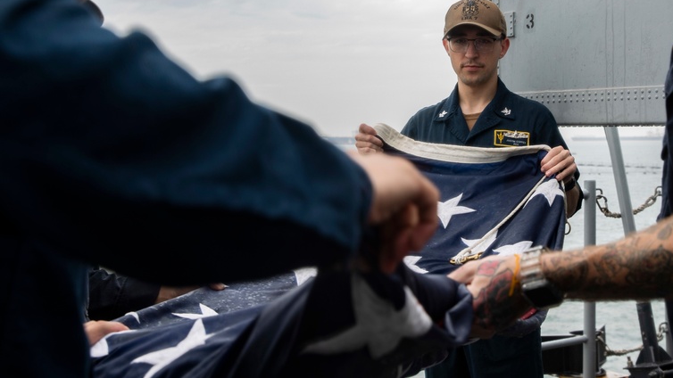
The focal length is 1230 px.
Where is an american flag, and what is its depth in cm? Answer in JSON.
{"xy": [484, 201], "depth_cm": 320.6}
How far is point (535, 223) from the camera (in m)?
3.084
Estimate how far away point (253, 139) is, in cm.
141.8
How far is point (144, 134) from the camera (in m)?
1.384
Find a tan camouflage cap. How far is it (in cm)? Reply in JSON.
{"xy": [476, 16], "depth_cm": 357.2}
